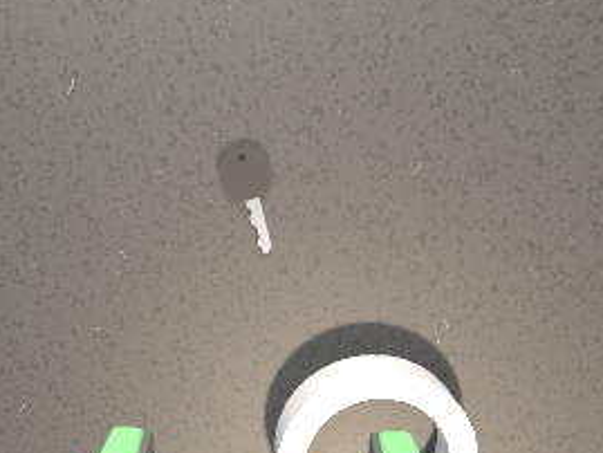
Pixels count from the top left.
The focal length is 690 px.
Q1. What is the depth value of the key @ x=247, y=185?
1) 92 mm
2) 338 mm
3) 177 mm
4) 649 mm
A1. 2

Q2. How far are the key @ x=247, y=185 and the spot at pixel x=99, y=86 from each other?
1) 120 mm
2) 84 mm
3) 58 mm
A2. 2

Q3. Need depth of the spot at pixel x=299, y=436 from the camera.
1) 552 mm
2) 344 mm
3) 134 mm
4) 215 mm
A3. 2

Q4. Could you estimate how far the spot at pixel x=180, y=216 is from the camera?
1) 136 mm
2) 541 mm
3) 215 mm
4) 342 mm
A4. 4

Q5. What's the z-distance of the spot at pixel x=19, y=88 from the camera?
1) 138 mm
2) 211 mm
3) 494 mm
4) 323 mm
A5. 4

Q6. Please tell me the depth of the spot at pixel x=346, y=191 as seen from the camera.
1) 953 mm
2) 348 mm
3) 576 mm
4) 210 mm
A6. 2

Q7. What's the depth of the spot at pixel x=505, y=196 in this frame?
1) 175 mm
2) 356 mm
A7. 2

